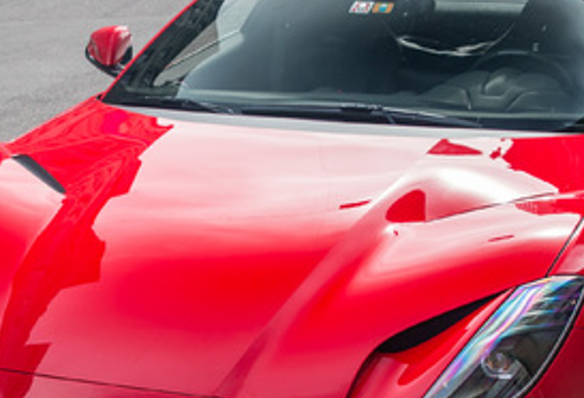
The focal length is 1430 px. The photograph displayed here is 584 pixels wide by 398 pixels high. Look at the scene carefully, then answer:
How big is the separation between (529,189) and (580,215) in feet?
0.68

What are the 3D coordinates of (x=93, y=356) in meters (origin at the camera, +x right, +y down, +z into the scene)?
(-0.42, 0.33, 2.98)

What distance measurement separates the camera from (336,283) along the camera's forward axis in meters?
3.12

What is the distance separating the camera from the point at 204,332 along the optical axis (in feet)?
9.83

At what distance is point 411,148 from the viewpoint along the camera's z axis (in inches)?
155

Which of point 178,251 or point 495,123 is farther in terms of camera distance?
point 495,123

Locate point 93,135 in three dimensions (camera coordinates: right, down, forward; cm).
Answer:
(-59, -19, 421)

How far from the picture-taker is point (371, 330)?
2.97 metres

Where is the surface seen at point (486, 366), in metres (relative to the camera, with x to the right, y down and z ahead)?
(0.39, 0.34, 2.90)

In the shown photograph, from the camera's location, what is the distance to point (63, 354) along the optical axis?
2995 mm

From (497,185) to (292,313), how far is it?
33.2 inches

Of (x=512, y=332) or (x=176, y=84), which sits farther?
(x=176, y=84)

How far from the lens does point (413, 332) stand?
2987 mm

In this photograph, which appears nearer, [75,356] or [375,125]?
[75,356]

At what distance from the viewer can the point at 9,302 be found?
10.4ft

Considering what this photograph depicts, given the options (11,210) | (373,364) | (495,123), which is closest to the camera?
(373,364)

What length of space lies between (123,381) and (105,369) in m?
0.06

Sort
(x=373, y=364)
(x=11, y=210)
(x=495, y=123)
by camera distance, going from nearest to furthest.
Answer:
(x=373, y=364)
(x=11, y=210)
(x=495, y=123)

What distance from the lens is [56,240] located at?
3.37 m

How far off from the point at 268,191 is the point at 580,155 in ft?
2.88

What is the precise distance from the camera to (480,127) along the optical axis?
4.15 meters

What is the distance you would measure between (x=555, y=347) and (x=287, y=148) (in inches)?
48.0

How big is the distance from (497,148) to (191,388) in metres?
1.42
